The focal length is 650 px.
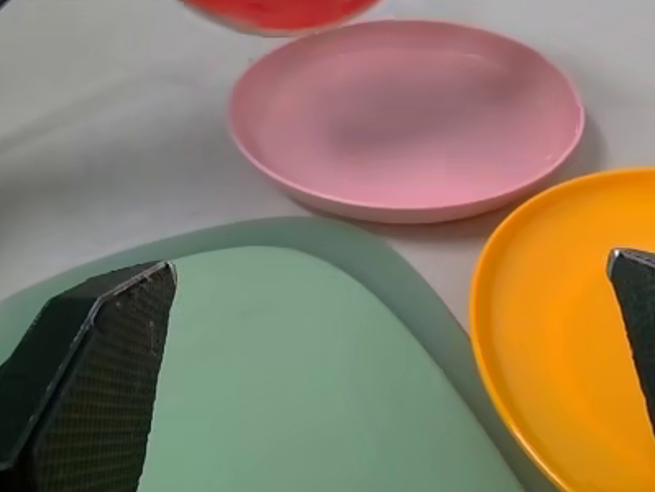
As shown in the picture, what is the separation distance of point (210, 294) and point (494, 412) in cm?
12.6

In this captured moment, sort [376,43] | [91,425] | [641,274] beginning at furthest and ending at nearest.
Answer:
[376,43] → [641,274] → [91,425]

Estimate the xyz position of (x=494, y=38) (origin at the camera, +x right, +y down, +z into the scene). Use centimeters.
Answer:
(10.7, -13.3, 41.1)

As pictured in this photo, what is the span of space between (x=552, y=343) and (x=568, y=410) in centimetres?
3.0

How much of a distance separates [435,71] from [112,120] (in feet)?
0.670

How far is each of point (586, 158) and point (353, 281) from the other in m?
0.153

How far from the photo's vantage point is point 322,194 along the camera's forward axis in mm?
306

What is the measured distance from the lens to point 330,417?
0.765 feet

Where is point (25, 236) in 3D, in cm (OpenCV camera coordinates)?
(-14.9, -0.5, 32.0)

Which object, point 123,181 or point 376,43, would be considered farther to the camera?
point 376,43

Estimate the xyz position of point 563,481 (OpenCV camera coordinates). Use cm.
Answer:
(7.2, 7.1, 19.5)

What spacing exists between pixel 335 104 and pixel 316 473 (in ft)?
0.778

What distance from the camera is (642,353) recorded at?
0.305 feet

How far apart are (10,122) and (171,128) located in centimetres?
10.7

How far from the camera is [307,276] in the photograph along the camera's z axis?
0.931ft

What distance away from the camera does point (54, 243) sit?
1.030 feet

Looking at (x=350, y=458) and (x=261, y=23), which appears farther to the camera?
(x=261, y=23)

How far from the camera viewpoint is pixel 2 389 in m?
0.064

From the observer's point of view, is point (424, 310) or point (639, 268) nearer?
point (639, 268)

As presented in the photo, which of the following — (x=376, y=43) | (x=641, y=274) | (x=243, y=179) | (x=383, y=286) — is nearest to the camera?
(x=641, y=274)

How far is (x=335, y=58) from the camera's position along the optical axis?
427mm

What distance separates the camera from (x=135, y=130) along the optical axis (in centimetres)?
38.4

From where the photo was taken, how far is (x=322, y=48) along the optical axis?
42.6cm
